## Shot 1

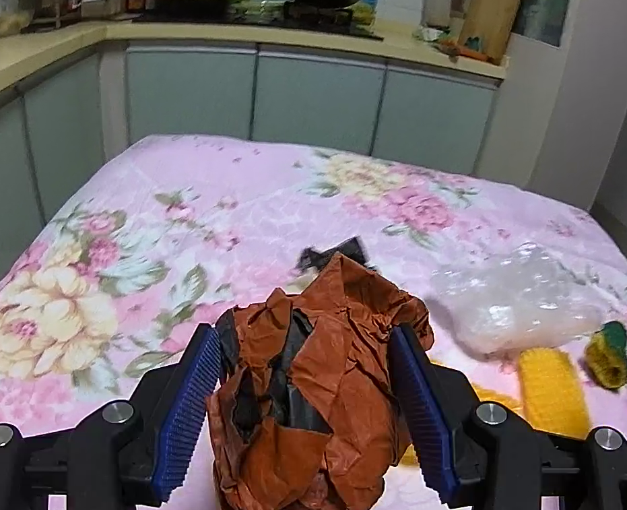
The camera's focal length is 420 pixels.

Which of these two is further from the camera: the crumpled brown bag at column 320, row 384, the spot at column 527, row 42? The spot at column 527, row 42.
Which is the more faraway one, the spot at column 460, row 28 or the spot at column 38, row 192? The spot at column 460, row 28.
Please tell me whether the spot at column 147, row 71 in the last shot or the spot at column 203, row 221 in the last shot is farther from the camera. The spot at column 147, row 71 in the last shot.
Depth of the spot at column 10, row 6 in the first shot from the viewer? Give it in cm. 83.7 centimetres.
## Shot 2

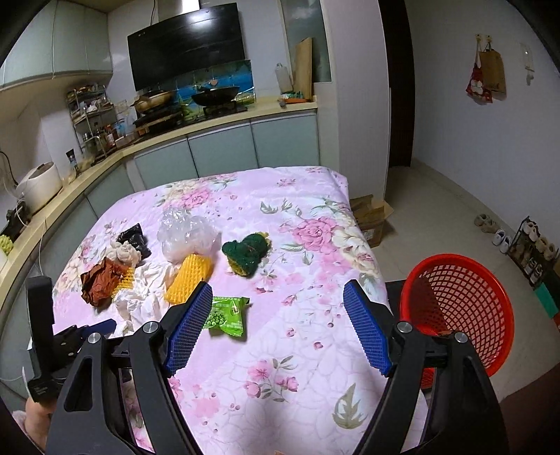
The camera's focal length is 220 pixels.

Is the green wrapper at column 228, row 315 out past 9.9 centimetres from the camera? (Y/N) Y.
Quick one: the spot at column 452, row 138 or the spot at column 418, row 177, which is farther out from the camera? The spot at column 418, row 177.
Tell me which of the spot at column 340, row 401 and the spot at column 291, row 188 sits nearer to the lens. The spot at column 340, row 401.
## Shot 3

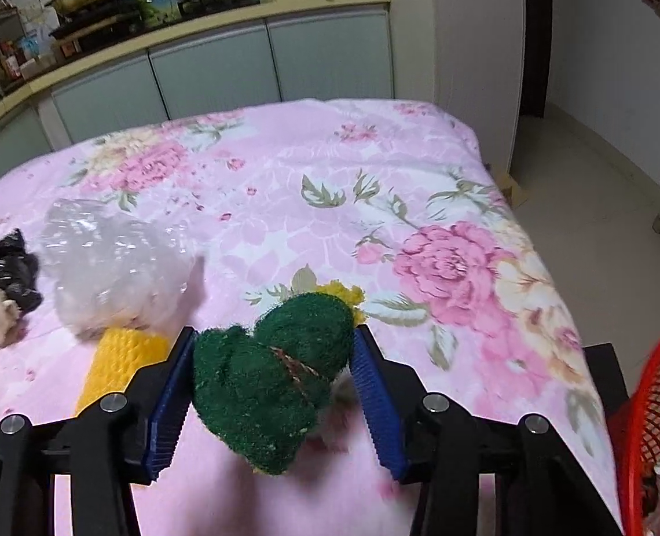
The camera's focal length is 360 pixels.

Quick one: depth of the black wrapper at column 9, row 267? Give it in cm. 18.7 centimetres.
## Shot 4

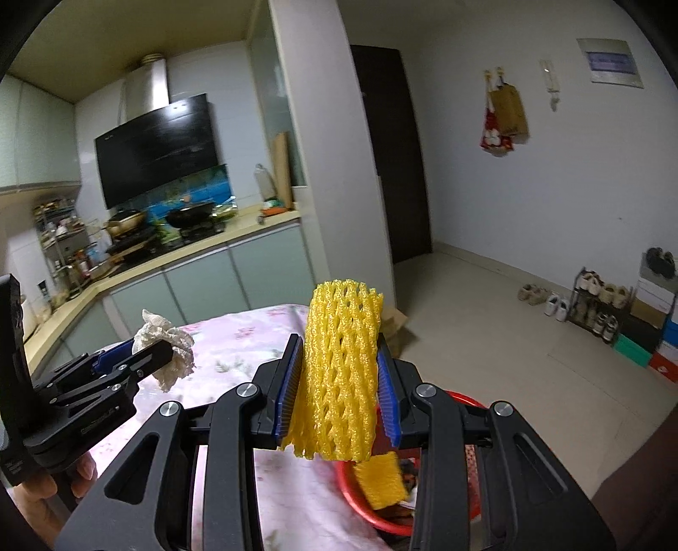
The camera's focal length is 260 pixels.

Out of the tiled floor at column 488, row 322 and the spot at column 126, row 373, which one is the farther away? The tiled floor at column 488, row 322.
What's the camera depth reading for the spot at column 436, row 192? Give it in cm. 216.8 centimetres.
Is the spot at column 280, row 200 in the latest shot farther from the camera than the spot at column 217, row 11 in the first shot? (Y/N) Y.
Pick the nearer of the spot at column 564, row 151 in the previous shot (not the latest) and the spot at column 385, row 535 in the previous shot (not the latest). The spot at column 385, row 535 in the previous shot (not the latest).
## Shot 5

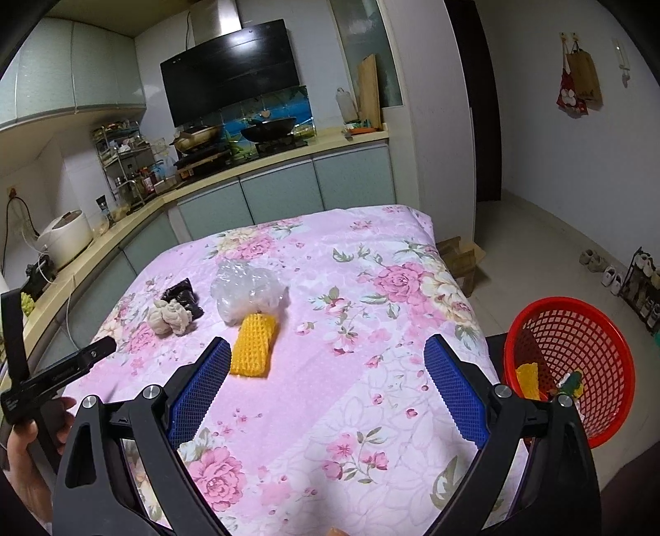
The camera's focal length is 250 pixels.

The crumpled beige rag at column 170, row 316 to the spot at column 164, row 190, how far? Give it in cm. 133.2 centimetres.
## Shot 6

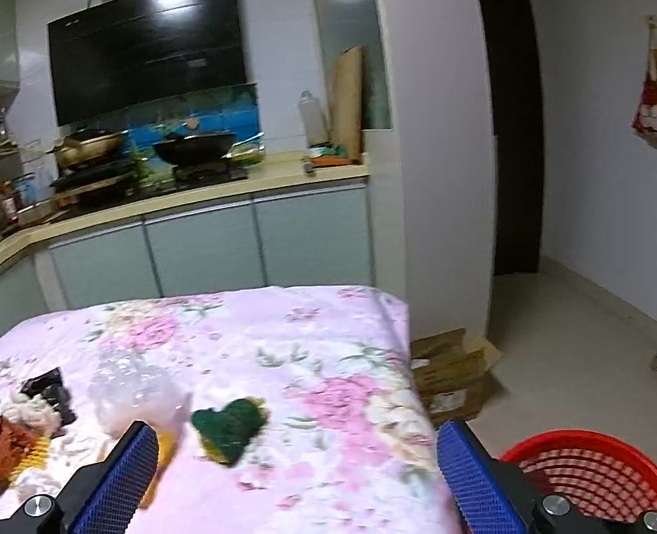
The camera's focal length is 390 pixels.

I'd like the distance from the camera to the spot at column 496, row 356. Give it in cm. 114.1 centimetres.
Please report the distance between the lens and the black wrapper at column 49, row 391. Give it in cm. 32.9 centimetres.
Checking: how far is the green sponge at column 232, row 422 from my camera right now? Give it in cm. 29.9 centimetres.
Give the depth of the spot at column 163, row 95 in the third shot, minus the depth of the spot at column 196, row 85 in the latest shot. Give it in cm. -54.6 centimetres.
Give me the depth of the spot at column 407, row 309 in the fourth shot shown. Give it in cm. 164.8 centimetres.
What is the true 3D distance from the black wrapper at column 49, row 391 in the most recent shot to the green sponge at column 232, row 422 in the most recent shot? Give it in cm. 22.3 centimetres.
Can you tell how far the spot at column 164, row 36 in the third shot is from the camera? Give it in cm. 78.3 centimetres.
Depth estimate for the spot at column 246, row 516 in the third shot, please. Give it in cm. 11.7 centimetres.
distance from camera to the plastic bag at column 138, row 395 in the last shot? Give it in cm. 30.1 centimetres.
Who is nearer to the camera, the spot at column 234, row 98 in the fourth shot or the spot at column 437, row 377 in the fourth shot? The spot at column 437, row 377 in the fourth shot.
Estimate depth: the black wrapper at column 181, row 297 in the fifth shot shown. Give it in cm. 33.6 centimetres.
